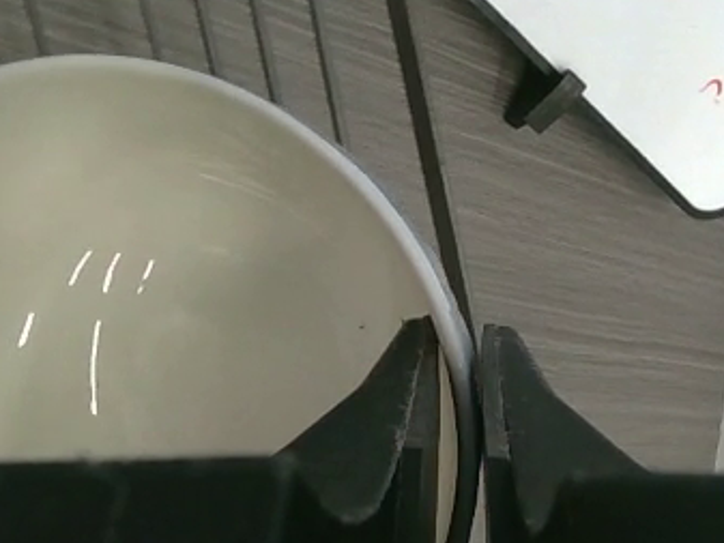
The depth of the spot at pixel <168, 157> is 14.6 cm.
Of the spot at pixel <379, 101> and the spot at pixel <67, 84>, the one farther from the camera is the spot at pixel <379, 101>.
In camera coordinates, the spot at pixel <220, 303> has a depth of 15.9 cm.
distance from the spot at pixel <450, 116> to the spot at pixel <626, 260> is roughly 14.2 cm
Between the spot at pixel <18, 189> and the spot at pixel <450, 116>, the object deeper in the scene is the spot at pixel <450, 116>.
